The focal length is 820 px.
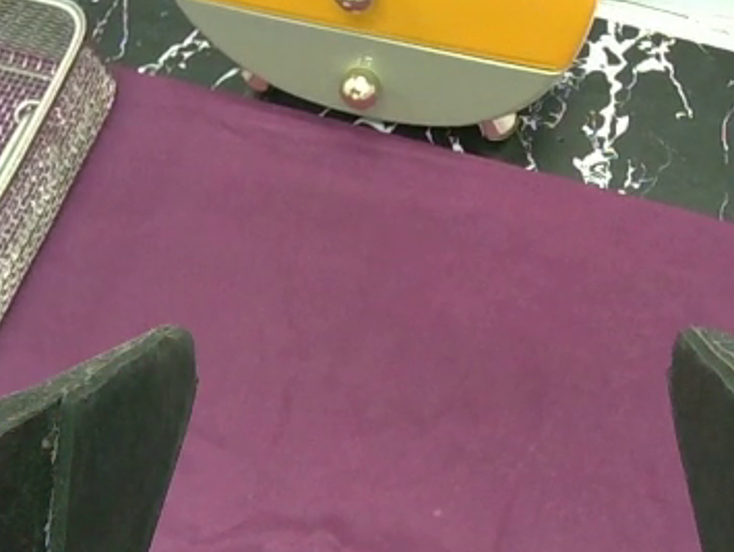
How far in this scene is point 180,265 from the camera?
0.494 metres

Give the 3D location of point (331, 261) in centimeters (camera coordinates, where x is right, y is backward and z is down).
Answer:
(-1.9, -48.7, -0.9)

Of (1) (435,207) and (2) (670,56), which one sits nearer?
(1) (435,207)

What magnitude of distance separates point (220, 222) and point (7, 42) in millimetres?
194

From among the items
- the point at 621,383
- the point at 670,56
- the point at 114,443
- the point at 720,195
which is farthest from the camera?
the point at 670,56

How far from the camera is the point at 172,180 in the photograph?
1.695 ft

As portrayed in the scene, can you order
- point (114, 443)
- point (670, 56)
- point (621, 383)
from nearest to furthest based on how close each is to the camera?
point (114, 443), point (621, 383), point (670, 56)

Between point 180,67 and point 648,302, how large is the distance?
0.338 meters

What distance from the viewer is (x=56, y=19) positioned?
0.507 meters

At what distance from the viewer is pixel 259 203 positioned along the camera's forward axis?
1.661 ft

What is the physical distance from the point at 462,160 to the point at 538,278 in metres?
0.091

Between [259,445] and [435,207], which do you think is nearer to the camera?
[259,445]

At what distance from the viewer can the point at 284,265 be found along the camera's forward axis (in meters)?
0.489

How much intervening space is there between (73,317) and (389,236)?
18.5 centimetres

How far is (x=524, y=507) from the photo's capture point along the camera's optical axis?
1.384ft

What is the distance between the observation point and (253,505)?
43.5cm

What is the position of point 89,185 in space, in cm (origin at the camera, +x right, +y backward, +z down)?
(-16.7, -52.1, -5.6)

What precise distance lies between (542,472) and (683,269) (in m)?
0.149

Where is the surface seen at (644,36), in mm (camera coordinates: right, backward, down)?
(191, -537, -166)

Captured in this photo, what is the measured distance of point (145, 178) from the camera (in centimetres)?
51.9

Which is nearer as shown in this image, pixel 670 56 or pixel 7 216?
pixel 7 216

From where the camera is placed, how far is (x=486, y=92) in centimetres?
44.8

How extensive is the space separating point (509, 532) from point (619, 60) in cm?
31.5
